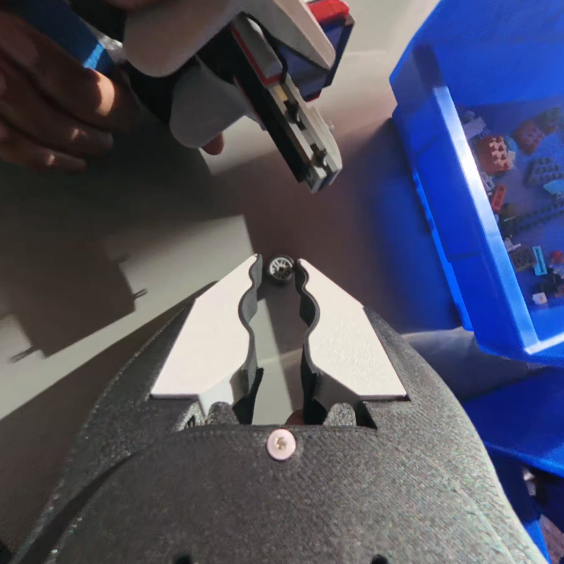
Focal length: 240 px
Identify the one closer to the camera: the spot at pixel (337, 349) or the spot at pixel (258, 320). The spot at pixel (337, 349)
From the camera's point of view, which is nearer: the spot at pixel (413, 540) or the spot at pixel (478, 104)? The spot at pixel (413, 540)
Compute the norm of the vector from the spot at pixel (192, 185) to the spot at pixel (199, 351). Around 12.8 centimeters
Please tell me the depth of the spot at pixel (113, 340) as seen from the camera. Around 14.1 centimeters
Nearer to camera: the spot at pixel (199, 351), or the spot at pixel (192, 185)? The spot at pixel (199, 351)
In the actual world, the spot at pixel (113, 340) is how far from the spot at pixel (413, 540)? Around 15.9 centimeters
